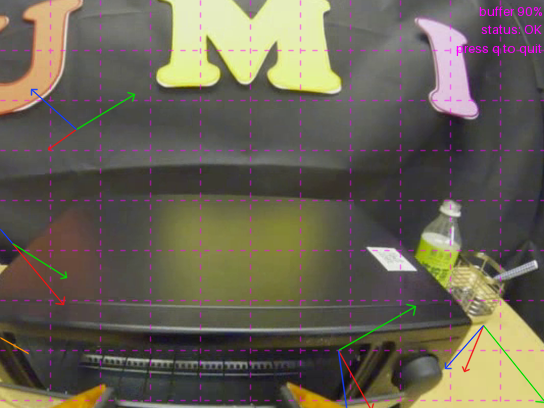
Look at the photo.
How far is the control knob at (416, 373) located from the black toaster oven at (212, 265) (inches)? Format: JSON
{"result_in": 6.6}
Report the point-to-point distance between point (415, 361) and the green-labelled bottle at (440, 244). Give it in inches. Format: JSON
{"result_in": 11.2}
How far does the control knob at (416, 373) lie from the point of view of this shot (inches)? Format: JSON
{"result_in": 6.9}
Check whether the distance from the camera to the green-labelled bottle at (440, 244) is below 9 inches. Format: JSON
{"result": false}
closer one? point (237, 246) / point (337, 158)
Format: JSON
{"result": "point (237, 246)"}
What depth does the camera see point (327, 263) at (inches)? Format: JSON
{"result_in": 9.6}
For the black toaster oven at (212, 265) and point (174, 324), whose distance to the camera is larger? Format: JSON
{"result": "black toaster oven at (212, 265)"}
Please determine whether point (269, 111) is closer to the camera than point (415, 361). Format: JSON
{"result": false}
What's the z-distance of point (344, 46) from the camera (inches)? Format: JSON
{"result_in": 23.5}
